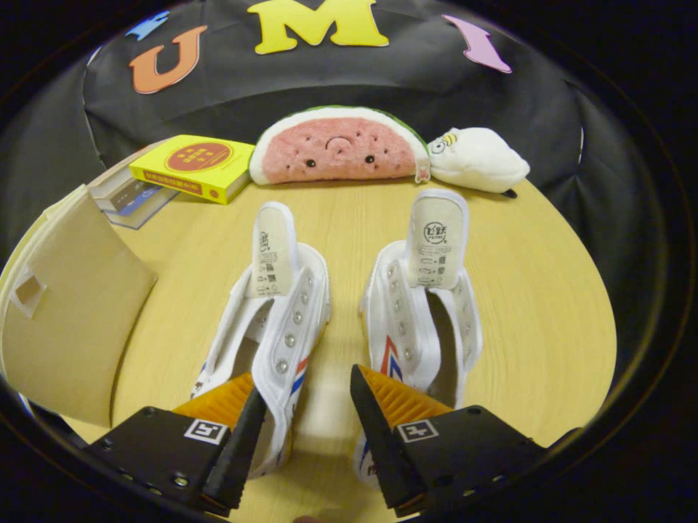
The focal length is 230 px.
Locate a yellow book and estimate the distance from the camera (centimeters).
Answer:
(195, 167), 32.4 centimeters

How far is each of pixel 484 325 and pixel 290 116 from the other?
0.412 meters

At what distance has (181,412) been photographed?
0.194 feet

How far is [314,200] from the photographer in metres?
0.339

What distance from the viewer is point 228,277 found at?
0.235 m

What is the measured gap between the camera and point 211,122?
0.468 metres

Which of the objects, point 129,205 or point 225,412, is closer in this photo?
point 225,412

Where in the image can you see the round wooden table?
(529, 290)

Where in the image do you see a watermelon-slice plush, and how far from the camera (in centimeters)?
[336, 149], 30.8 centimeters

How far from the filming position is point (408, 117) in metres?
0.494

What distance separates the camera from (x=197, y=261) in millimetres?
253

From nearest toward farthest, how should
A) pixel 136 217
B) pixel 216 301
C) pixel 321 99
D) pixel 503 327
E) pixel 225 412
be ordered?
pixel 225 412 → pixel 503 327 → pixel 216 301 → pixel 136 217 → pixel 321 99

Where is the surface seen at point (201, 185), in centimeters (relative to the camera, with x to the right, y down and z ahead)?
(-24.0, -14.9, 31.4)

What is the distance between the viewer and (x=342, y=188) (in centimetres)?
36.0

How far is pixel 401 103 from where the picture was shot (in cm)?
46.2

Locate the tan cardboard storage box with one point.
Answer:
(63, 327)

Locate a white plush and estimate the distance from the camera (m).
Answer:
[478,160], 0.296 m

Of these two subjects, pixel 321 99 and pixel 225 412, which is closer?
pixel 225 412

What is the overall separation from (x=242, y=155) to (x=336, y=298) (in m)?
0.374

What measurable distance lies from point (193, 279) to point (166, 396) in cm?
16.2

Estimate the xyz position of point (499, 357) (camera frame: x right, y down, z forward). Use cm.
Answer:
(13.9, 9.6, 15.9)

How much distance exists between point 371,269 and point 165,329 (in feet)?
0.759
